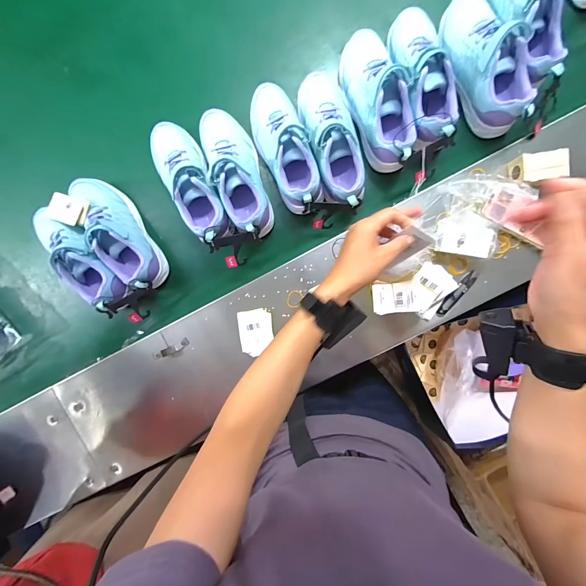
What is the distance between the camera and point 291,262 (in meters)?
0.534

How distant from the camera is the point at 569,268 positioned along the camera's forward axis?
0.219 m

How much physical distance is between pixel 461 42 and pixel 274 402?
662 mm

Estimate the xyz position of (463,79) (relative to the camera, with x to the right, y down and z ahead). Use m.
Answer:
(0.306, -0.383, 0.496)

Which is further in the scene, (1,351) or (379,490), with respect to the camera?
(1,351)

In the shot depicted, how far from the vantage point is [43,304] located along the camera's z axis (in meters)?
0.575

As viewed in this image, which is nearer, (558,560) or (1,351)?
(558,560)

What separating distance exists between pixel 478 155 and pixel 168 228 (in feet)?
2.114

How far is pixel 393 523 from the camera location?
22.2 centimetres

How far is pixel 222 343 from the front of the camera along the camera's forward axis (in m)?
0.557

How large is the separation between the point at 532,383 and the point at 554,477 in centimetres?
8.4

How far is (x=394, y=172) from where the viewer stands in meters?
0.517

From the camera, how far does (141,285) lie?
50.1cm

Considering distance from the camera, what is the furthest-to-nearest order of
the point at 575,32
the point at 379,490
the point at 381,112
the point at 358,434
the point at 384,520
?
1. the point at 575,32
2. the point at 381,112
3. the point at 358,434
4. the point at 379,490
5. the point at 384,520

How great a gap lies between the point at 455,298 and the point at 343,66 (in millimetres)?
475

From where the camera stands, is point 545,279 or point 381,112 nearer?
point 545,279

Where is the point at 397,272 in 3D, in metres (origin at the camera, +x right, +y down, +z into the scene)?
(0.151, -0.029, 0.401)

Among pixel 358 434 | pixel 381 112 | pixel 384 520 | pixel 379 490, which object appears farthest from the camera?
pixel 381 112

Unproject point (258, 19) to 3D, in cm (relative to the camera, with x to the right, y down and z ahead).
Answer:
(-7.1, -56.3, 56.7)

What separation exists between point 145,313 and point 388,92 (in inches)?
23.50

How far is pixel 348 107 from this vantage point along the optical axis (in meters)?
0.507

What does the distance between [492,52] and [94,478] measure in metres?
1.088

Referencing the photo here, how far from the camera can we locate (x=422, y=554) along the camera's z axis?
0.612 ft
